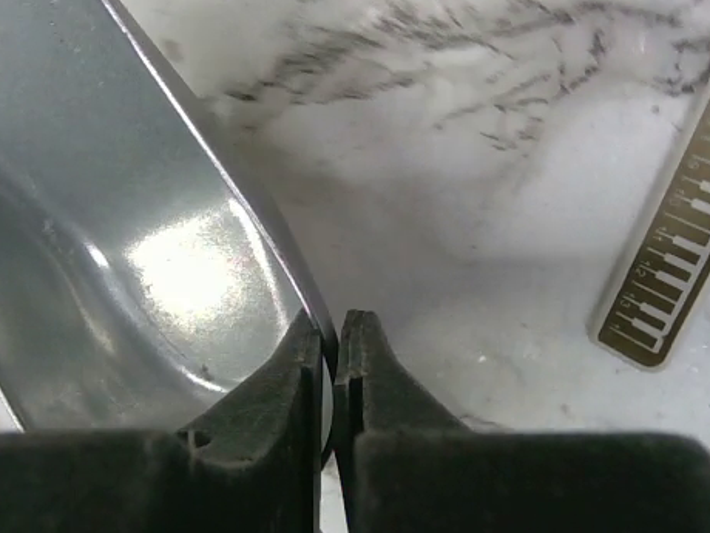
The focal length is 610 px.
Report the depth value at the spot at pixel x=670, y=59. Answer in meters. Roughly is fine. 0.14 meters.
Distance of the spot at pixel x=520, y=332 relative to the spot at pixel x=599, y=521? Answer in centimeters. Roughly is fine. 14 centimeters.
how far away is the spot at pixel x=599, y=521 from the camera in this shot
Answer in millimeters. 32 millimeters.
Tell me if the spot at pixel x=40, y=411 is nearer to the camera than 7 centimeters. Nope.
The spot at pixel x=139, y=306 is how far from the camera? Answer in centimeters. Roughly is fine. 16 centimeters.
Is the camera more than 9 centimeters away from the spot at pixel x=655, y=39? Yep.
